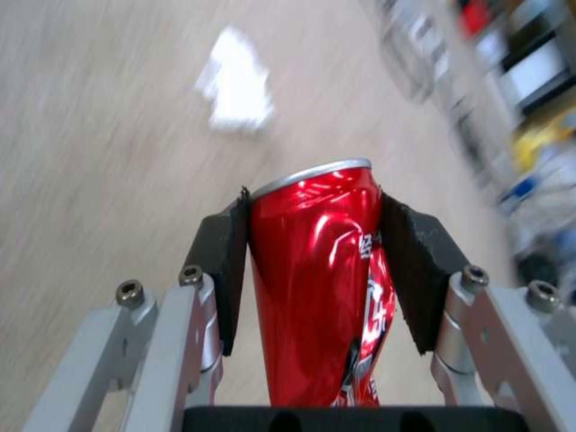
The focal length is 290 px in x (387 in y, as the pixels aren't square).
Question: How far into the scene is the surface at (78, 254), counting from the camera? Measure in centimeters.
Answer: 22.5

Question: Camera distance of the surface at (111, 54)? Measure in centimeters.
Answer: 28.4

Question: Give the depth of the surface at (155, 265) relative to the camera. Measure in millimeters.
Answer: 259

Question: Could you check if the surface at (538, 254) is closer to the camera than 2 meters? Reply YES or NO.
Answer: YES

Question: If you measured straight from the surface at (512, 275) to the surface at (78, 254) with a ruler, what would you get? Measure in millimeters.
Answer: 1221

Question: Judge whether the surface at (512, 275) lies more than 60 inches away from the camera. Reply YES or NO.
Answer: NO

